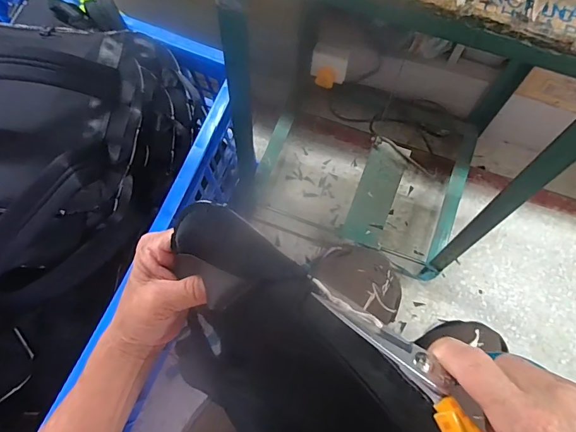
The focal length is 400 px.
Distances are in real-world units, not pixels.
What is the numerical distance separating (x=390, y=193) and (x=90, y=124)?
664mm

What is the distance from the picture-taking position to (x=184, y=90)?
709 mm

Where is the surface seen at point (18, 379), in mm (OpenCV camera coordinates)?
(-414, 250, 621)

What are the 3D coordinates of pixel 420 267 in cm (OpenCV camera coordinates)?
(33.6, 13.1, 102.6)

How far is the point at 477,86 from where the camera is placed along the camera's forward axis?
955mm

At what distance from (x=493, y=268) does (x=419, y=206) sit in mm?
239

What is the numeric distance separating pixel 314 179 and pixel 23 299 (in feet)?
2.37

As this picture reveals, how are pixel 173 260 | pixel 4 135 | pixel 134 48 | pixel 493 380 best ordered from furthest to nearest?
1. pixel 134 48
2. pixel 4 135
3. pixel 173 260
4. pixel 493 380

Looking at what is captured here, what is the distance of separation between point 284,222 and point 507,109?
27.15 inches

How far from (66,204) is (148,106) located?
21.2 centimetres

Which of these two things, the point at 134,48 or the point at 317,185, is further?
the point at 317,185

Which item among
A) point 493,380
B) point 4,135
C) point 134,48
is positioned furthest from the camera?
point 134,48

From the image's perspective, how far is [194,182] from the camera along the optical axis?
66.1 cm

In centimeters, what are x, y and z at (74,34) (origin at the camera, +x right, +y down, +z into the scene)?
(-32.0, -27.1, 60.5)

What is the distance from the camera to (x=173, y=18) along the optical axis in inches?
46.86

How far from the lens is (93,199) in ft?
1.91

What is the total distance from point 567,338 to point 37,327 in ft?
3.69

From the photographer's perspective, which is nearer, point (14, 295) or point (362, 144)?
point (14, 295)

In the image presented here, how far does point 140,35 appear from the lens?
0.71 metres

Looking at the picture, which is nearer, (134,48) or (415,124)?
(134,48)

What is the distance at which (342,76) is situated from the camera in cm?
102.5

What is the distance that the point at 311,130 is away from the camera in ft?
3.78

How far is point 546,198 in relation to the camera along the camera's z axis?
108.9 centimetres
